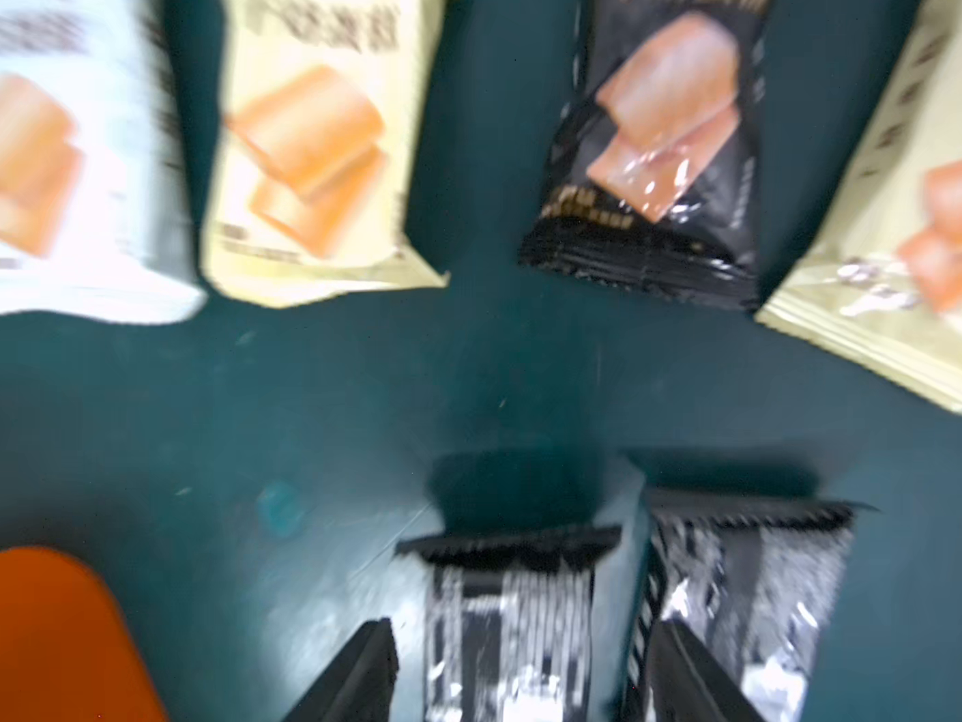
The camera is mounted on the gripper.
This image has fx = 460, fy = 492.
What's the remaining forward stroke to the face-down black packet at (509, 644)? (in cm)
1.1cm

What's the sideways correction so the jaws line up with the face-down black packet at (509, 644)? (in cm)
Right 0.1cm

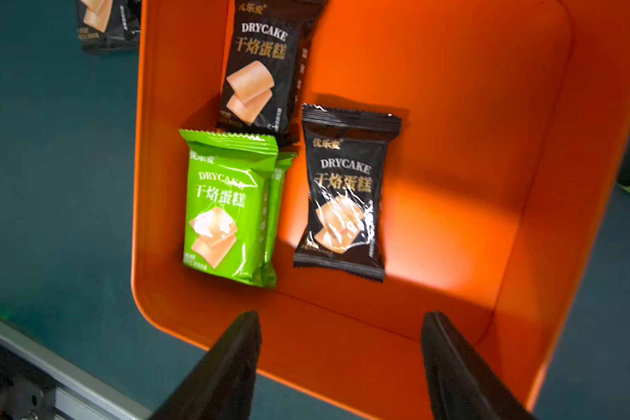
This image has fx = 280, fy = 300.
What's the remaining forward stroke to the black cookie?
(a) 7.3cm
(b) 15.4cm
(c) 3.5cm
a

What's the sideways correction so the jaws line up with the box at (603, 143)?
(a) right 9.5cm
(b) left 9.5cm
a

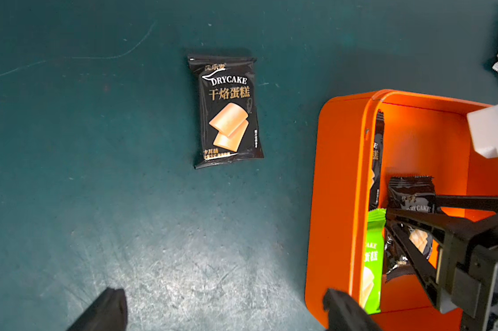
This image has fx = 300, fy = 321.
What's the remaining forward stroke to the orange storage box at (335, 182)?
(a) 37.9cm
(b) 12.5cm
(c) 21.7cm
b

What's the sideways correction so the jaws line up with the orange storage box at (335, 182)?
(a) right 8.2cm
(b) left 8.2cm
a

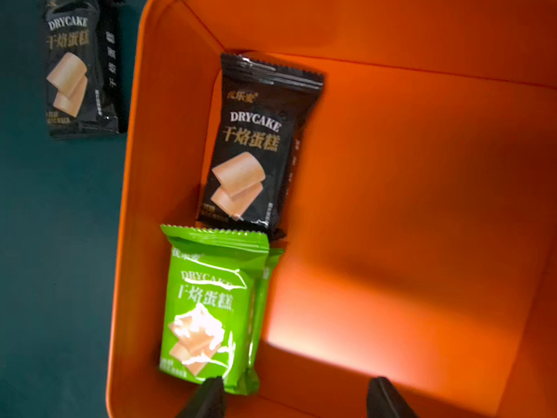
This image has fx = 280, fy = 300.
What's the remaining forward stroke to the black packet at (253, 144)?
(a) 1.9cm
(b) 4.1cm
(c) 8.6cm
(d) 18.1cm
c

What's the sideways correction so the jaws line up with the black packet at (253, 144)? (in cm)
Left 1.7cm

